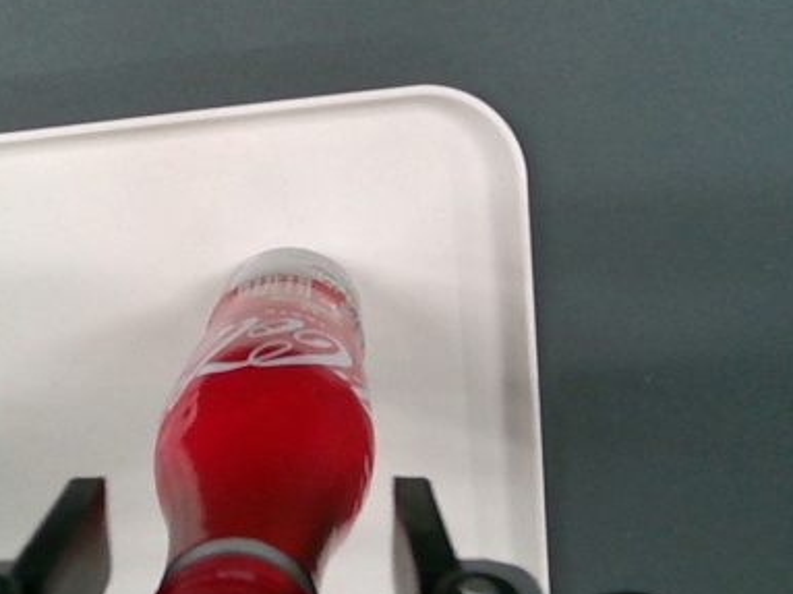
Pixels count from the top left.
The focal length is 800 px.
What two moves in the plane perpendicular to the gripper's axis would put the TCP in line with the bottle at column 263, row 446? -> 0.2 inches right / 0.5 inches up
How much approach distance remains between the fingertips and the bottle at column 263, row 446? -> about 0.2 inches
